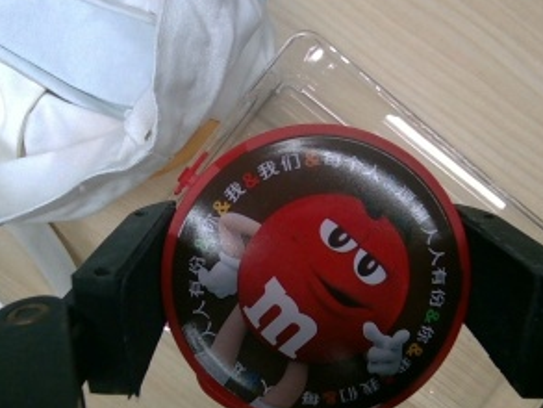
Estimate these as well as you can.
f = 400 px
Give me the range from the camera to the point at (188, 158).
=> around 24.9 centimetres
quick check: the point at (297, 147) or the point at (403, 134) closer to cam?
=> the point at (297, 147)
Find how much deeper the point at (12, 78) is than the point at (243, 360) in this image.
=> around 17.2 centimetres
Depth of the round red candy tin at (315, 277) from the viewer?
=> around 6.9 centimetres
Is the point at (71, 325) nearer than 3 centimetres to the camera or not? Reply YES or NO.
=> NO
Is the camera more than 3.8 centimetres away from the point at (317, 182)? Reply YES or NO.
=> YES
